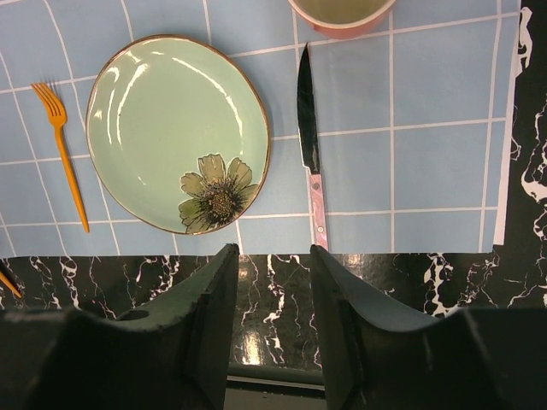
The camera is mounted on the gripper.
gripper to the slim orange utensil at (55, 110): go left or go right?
left

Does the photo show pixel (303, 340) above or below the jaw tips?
below

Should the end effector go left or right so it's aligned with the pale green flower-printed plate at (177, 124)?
left

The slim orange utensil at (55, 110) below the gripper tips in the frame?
no

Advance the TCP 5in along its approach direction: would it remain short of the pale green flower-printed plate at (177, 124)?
yes

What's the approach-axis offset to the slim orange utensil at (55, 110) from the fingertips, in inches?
9.6in

